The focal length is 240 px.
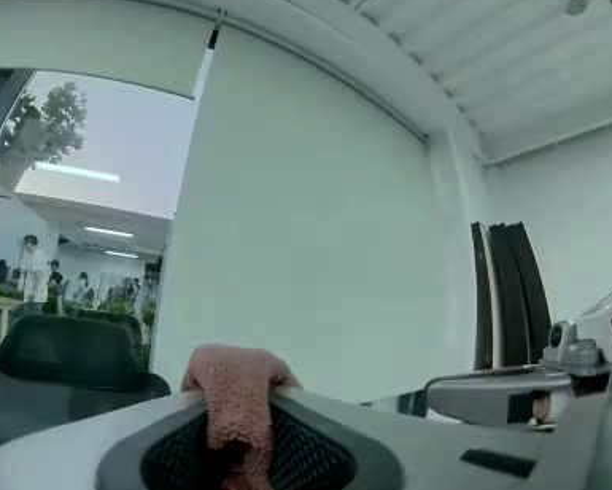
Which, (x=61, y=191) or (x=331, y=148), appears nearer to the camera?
(x=61, y=191)

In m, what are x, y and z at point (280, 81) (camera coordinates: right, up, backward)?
(-0.093, 0.850, -1.150)

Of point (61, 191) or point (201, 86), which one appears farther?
point (201, 86)

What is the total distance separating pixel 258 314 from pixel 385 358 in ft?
2.405

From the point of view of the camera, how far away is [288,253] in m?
0.926

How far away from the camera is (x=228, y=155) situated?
0.869 metres

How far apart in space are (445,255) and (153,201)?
6.107 feet

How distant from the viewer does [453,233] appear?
1748mm

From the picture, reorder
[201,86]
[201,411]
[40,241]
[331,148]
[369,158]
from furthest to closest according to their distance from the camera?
[369,158] > [331,148] > [201,86] > [40,241] > [201,411]

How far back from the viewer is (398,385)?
1.168 m

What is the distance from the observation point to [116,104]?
69.4 centimetres

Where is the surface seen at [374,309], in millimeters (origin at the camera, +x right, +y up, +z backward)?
(334, -301, -1149)

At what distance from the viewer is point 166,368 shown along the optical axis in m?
0.582

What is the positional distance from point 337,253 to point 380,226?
1.225ft

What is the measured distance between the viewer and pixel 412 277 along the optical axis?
1403 millimetres

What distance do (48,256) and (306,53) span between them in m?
1.709

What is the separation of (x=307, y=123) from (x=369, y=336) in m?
1.065

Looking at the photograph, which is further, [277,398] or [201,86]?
[201,86]

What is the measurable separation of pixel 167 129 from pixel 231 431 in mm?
1023

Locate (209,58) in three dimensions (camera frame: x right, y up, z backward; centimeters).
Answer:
(-40.0, 90.5, -94.0)

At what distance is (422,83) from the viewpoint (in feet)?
5.663

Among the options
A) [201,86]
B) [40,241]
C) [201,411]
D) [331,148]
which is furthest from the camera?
[331,148]

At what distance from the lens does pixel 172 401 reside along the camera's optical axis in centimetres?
7.3
